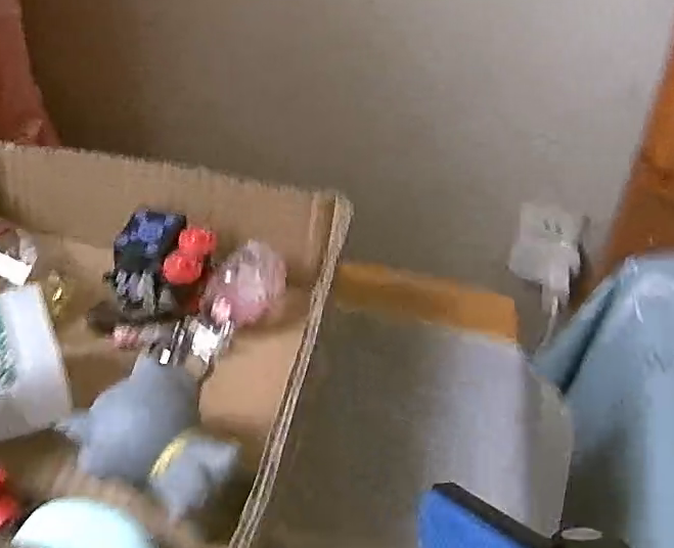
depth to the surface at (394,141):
36.9 inches
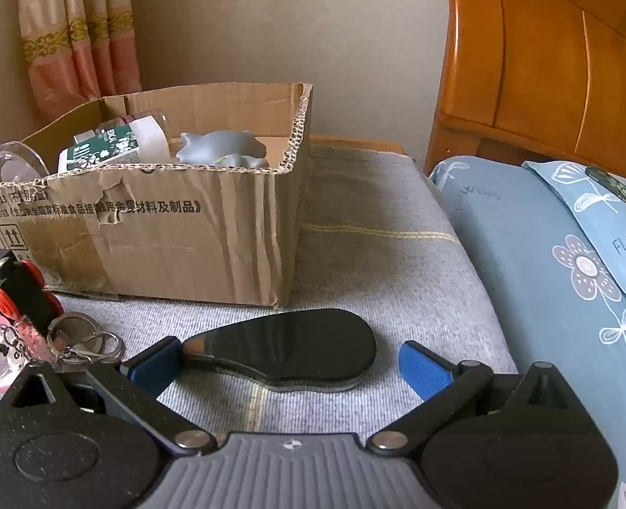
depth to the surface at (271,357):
5.4 inches
